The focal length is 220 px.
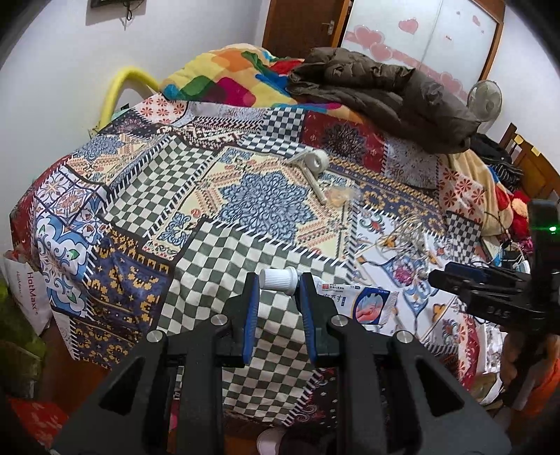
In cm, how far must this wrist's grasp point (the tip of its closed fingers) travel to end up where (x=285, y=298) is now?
9.3

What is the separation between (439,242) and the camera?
11.94 inches

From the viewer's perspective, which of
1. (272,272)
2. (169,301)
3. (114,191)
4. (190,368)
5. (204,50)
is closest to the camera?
(190,368)

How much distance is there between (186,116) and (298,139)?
0.339 meters

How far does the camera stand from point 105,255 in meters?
0.197

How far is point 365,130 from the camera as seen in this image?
0.446m

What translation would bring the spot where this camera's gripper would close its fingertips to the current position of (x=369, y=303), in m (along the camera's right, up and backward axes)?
(0.062, -0.020, -0.003)

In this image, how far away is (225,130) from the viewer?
41.1 cm

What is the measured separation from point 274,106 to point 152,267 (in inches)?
18.93

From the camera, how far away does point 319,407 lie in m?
0.199

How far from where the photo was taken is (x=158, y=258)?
0.216 metres

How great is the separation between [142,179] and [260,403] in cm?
36.8

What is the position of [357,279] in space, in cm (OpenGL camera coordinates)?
(9.2, -6.4, -24.1)

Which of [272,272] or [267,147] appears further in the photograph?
[267,147]

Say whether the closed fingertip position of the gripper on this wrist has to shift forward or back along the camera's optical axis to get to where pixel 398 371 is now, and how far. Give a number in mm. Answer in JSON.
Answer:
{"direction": "back", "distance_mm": 80}

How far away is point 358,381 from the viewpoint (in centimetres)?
4.7

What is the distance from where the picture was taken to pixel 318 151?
330 mm

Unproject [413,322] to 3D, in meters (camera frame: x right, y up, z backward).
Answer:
(0.166, -0.121, -0.212)

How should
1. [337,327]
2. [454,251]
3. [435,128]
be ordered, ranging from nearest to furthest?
1. [337,327]
2. [435,128]
3. [454,251]

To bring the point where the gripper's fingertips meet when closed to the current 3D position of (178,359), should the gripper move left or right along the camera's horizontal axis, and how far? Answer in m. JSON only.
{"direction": "left", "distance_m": 0.037}

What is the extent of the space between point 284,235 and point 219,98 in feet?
1.598

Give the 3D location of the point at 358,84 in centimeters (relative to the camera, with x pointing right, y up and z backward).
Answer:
(19.3, 35.0, -42.6)

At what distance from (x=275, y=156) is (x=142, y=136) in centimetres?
29.2

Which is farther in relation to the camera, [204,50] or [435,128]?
[204,50]

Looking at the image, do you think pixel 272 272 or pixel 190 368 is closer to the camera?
pixel 190 368

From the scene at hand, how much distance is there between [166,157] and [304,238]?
27.4cm

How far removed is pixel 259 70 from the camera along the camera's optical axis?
0.593m
